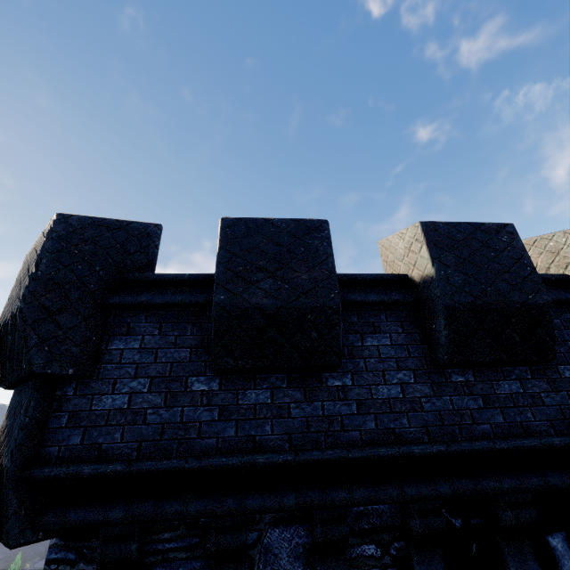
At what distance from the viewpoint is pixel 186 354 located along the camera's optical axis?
127 inches

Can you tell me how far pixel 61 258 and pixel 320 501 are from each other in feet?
12.2

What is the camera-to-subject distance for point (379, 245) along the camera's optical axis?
193 inches

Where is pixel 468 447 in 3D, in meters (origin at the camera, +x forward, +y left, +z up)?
(3.00, -1.93, -1.71)

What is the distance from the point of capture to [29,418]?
2738 mm

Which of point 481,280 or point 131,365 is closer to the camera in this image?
point 131,365

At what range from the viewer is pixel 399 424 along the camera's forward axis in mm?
3098

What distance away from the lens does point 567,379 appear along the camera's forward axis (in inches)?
137

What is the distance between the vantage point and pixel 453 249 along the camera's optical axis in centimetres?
355

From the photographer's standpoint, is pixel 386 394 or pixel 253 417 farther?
pixel 386 394

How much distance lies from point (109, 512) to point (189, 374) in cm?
134

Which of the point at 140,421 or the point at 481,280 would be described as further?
the point at 481,280

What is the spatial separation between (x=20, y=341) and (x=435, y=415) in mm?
4370

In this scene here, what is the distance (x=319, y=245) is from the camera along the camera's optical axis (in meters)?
3.41

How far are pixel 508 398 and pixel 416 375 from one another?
1098 millimetres

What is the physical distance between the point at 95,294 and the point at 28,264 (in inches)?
38.0

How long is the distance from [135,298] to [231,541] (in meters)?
2.66

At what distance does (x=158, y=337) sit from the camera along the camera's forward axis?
328 cm

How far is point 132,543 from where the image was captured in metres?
2.59

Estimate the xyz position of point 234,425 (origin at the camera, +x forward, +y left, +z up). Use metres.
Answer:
(2.96, 0.52, -1.46)

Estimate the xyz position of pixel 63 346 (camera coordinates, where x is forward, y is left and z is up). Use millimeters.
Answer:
(2918, 2266, -634)
